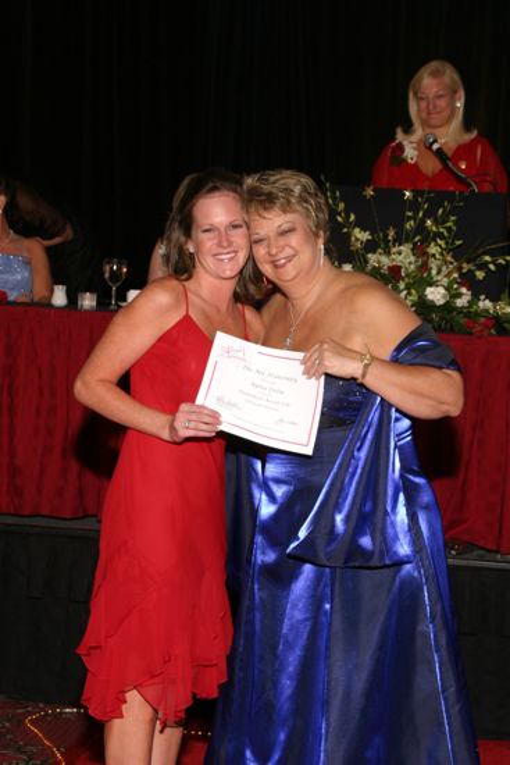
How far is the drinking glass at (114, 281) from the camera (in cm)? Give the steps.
Endpoints: (115, 258), (115, 309)
Actual size ≈ 21.9 cm
Apparent size = 309 - 258 = 51 px
Focal length ≈ 1090 px
Depth = focal length * actual size / apparent size = 1090 * 21.9 / 51 = 468.1 cm
